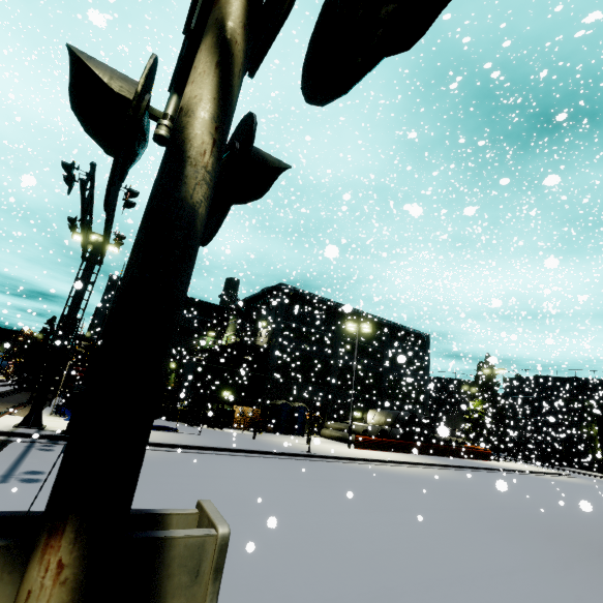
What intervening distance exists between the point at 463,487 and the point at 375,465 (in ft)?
16.1

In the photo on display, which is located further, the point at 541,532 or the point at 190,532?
the point at 541,532

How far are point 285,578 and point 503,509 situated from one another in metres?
12.1

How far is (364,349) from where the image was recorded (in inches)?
1615

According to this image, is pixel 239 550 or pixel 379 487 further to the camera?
pixel 379 487

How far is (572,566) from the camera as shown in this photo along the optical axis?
8.12 metres

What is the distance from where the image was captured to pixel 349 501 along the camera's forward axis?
10.9 metres

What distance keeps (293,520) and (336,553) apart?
180 cm

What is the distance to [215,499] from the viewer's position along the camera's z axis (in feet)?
29.3

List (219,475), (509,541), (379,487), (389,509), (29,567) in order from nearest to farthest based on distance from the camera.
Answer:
(29,567) → (509,541) → (389,509) → (219,475) → (379,487)

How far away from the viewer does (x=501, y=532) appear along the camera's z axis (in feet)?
33.2

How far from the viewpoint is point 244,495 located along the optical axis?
31.6ft

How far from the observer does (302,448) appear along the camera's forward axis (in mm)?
21237

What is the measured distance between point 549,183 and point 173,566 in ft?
18.3

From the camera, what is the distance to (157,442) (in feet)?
48.6

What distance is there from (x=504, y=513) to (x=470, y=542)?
5482 mm

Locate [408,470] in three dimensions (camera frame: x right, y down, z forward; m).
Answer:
(6.52, 10.40, 20.75)

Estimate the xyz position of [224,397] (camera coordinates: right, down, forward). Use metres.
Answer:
(-6.70, 8.37, 28.71)

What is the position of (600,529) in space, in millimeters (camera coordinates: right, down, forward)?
(10997, 8403, 12626)

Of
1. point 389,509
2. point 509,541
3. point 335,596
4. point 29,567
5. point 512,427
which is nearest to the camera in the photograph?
point 29,567

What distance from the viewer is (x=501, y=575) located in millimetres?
6892

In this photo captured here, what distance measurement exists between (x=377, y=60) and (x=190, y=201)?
60 centimetres

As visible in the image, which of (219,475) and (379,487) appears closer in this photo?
(219,475)
